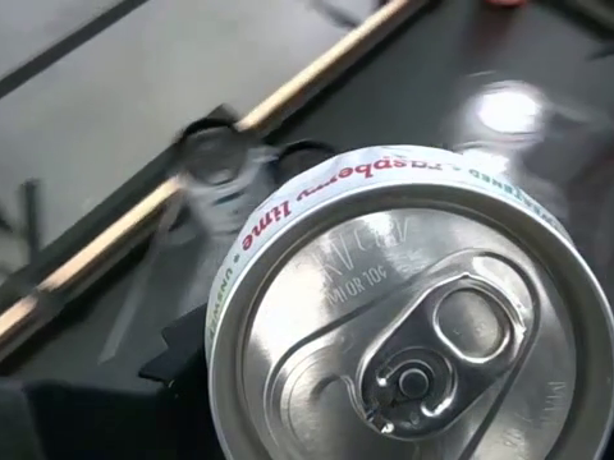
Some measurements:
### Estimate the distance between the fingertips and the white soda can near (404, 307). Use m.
0.052

